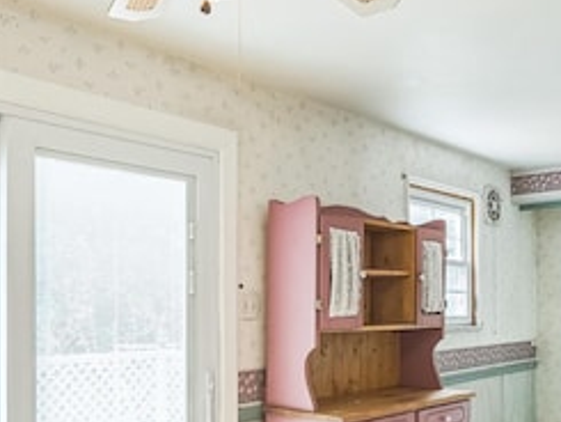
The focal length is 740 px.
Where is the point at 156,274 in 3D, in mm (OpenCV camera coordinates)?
(-481, 256, 2921)

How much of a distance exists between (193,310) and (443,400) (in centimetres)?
135

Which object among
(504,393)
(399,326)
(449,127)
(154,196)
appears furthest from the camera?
(504,393)

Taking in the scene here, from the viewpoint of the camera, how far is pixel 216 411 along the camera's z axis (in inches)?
120

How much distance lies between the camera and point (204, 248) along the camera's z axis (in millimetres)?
3103

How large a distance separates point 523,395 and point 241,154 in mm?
3335

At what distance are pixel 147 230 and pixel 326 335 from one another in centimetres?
113

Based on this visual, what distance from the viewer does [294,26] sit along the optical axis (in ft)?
9.14

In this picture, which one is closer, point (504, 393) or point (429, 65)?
point (429, 65)

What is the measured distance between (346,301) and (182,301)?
2.46 feet

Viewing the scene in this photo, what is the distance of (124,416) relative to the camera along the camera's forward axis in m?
2.76

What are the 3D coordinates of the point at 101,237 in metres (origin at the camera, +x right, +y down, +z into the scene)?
(-0.65, 0.11, 2.77)

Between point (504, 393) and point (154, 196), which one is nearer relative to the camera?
point (154, 196)

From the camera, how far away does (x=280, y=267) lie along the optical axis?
10.8ft

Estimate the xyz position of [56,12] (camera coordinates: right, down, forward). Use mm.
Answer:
(-763, -662, 2685)

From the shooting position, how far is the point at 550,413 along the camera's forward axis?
18.2 feet

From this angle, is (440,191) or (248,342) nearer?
(248,342)

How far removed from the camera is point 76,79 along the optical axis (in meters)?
2.74

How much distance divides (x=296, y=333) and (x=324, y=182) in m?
0.90

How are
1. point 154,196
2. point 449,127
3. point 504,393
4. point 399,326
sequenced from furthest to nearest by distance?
point 504,393, point 449,127, point 399,326, point 154,196

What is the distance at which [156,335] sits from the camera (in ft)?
9.51

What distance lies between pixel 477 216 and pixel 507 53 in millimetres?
2144

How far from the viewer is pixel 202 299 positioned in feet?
10.1
